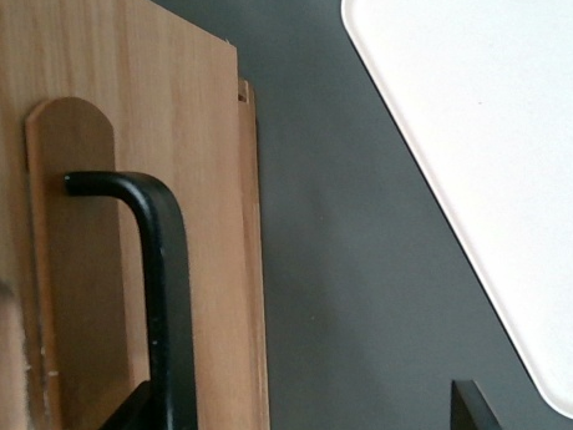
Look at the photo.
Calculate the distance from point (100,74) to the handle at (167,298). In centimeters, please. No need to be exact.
about 10 cm
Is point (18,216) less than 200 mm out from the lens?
yes
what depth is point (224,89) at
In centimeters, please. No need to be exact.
about 27 cm
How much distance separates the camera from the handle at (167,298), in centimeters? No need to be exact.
about 14 cm
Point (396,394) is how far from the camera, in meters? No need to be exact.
about 0.40 m
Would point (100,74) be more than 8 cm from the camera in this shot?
yes
